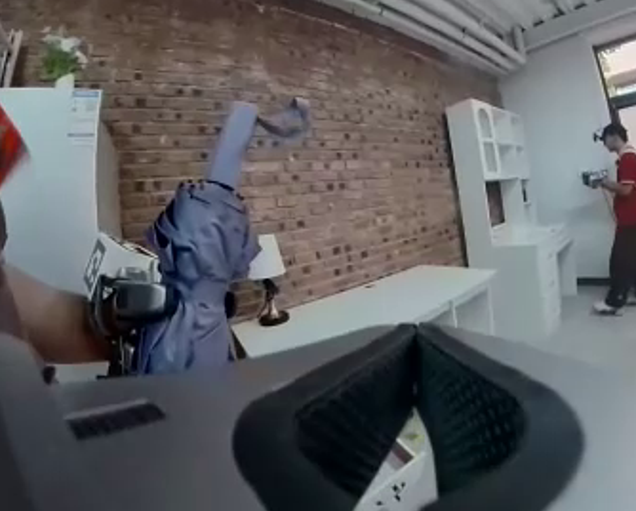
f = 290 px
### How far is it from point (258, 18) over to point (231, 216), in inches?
65.1 in

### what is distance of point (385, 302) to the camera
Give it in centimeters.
135.5 cm

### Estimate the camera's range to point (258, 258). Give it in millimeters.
1281 mm

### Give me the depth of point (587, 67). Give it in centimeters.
157.1 cm

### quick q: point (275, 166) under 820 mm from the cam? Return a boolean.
False

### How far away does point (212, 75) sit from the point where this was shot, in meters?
1.274 m

